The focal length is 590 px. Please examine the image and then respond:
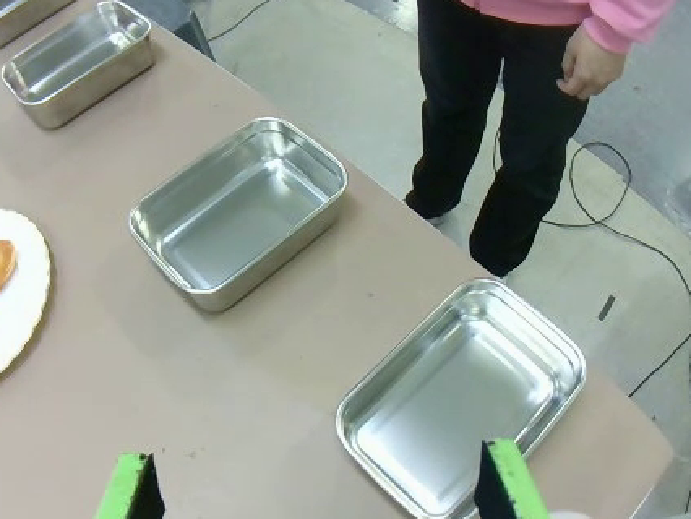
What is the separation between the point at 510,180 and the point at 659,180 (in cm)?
88.7

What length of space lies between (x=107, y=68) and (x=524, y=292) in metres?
1.23

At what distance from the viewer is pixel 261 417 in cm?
46.7

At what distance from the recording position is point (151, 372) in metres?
0.49

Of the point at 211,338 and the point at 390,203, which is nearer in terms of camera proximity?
the point at 211,338

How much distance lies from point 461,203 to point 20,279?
138.7 centimetres

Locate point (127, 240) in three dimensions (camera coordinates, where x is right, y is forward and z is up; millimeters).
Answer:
(-218, 557, 21)

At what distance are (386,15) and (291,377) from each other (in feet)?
6.63

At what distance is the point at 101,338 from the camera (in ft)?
1.65

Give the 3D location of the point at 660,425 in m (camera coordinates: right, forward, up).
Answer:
(0.842, 1.345, -0.418)

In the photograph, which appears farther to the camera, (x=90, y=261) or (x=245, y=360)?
(x=90, y=261)

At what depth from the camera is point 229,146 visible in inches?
21.80

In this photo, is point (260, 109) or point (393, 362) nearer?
point (393, 362)

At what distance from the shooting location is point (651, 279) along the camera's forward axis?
156.1 cm

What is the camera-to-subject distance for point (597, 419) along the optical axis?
18.35 inches

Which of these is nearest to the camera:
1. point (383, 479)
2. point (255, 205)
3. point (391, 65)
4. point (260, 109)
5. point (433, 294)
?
point (383, 479)

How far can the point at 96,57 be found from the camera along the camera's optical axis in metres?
0.70

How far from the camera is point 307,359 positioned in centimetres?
49.4

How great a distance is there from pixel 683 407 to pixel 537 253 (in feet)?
1.97

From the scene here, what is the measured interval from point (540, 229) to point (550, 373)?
48.99 inches

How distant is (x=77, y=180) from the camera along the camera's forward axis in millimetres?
598

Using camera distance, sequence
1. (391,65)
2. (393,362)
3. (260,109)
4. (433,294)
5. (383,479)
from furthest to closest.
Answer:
(391,65) > (260,109) > (433,294) > (393,362) > (383,479)

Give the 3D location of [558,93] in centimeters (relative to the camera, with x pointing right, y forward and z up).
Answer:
(36.8, 93.3, 28.6)
